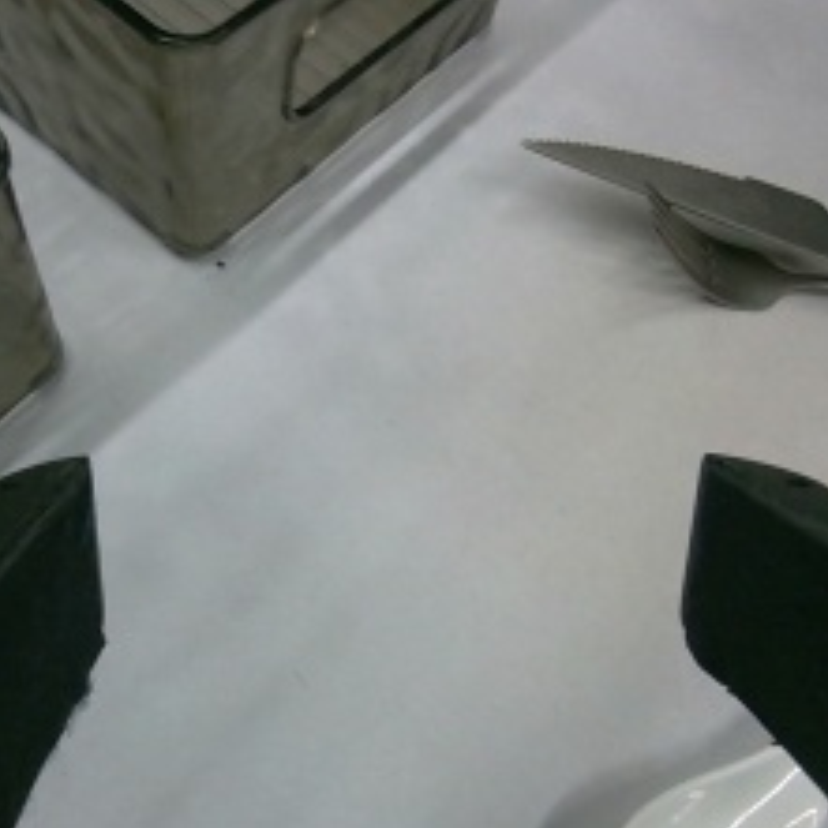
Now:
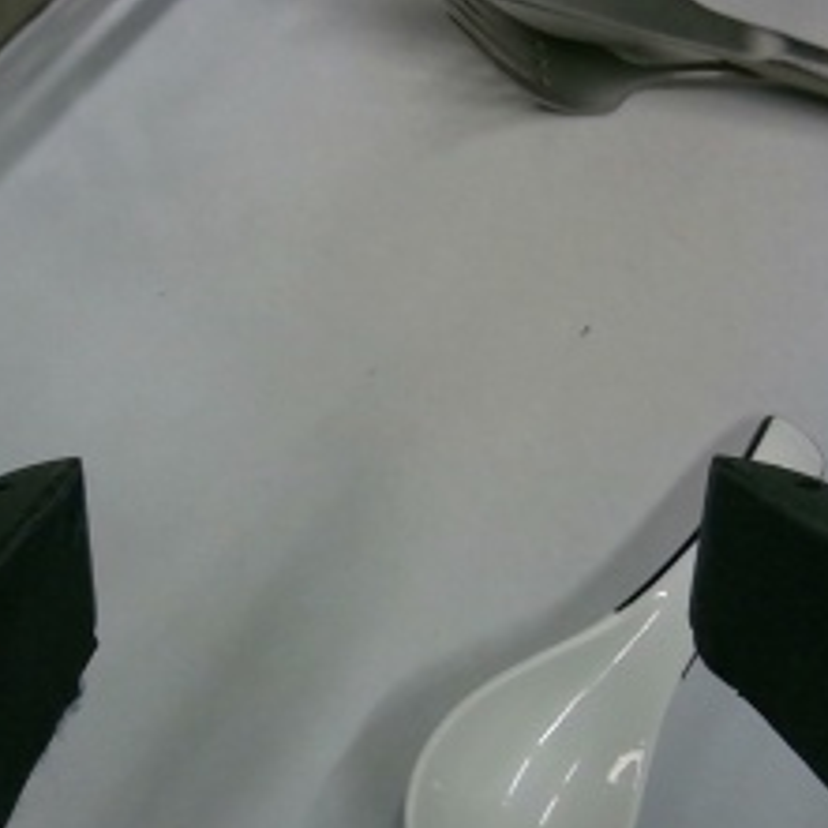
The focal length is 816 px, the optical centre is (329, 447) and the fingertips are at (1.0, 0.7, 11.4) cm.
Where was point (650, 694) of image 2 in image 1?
out of view
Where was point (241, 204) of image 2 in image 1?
[458, 354]
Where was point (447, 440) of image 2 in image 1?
[623, 576]
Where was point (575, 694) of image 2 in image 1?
[738, 815]
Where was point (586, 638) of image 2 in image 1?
[748, 769]
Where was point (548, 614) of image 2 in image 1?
[707, 741]
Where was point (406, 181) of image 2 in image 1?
[594, 350]
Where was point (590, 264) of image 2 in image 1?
[746, 437]
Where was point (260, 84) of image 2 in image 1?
[477, 254]
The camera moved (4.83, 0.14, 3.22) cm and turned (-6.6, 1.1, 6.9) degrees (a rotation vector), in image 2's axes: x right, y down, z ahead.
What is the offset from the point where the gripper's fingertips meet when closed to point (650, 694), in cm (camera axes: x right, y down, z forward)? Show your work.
Match in image 1: out of view, so can't triangulate
Depth by eye ≈ 16.5 cm
Right of the camera = (x - centre x) × depth / focal length = (650 - 329) × 16.5 / 816 = 6.5 cm
Down from the camera = (y - centre y) × depth / focal length = (694 - 447) × 16.5 / 816 = 5.0 cm
Offset = (right, down, depth) - fingertips = (6.5, 5.0, 16.5) - (1.0, 0.7, 11.4) = (5.5, 4.3, 5.1) cm
Between the fingers? no
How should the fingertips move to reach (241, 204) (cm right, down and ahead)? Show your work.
Match in image 1: (458, 354)
Lens distortion: small
With the camera's turn undone = (458, 354) rotated by (6.6, -1.1, -6.9) degrees = (427, 243)
Disparity in x = 427 - 241 = 186 px
Pixels from centre = 427 - 329 = 98 px
Depth = (focal length × move right - pixels from centre × move ahead) / disparity = (816 × 4.83 - 98 × 3.22) / 186 = (3941.28 - 315.56) / 186 = 3625.72 / 186 = 19.5 cm
Right of the camera = (x - centre x) × depth / focal length = (241 - 329) × 19.5 / 816 = -2.1 cm
Down from the camera = (y - centre y) × depth / focal length = (204 - 447) × 19.5 / 816 = -5.8 cm
Offset = (right, down, depth) - fingertips = (-2.1, -5.8, 19.5) - (1.0, 0.7, 11.4) = (-3.1, -6.5, 8.1) cm
Between the fingers? no
